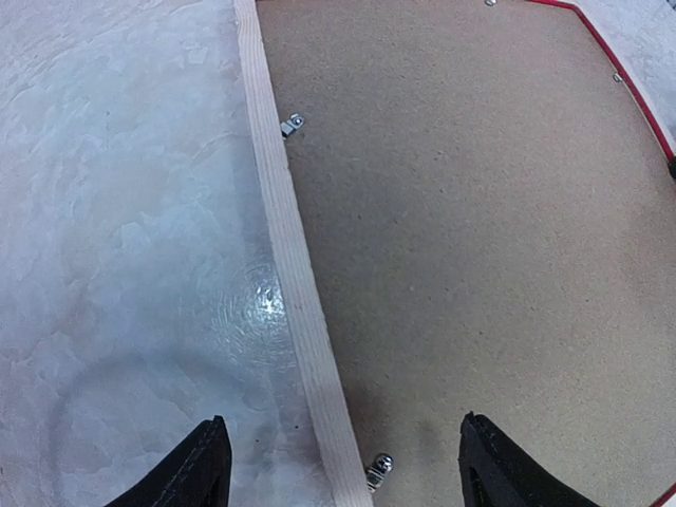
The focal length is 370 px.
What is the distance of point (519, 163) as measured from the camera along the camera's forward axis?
20.0cm

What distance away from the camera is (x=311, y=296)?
0.17 meters

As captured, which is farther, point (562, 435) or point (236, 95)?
point (236, 95)

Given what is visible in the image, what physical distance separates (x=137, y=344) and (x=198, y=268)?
4.9cm

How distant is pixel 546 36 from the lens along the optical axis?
0.799ft

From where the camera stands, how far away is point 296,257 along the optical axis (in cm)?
17.9

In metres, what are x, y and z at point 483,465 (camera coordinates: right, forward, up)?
(0.035, 0.076, -0.051)

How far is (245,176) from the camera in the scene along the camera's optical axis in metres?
0.19

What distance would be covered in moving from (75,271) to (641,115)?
42.7cm

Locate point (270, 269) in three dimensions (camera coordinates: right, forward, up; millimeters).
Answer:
(-33, 178, -8)

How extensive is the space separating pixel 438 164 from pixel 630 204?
0.481ft

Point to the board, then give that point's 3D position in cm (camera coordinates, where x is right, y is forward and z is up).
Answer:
(475, 211), at (7.3, 18.8, 2.3)

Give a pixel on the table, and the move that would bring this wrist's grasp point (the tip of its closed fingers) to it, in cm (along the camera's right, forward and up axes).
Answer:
[128, 211], offset (-11.5, 8.5, 7.4)

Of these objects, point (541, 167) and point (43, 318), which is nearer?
point (43, 318)

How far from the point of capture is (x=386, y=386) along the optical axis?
0.16m

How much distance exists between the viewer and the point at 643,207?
0.20 m

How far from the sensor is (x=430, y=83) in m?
0.21

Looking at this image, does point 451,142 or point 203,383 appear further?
point 451,142

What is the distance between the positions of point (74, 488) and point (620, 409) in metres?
0.31
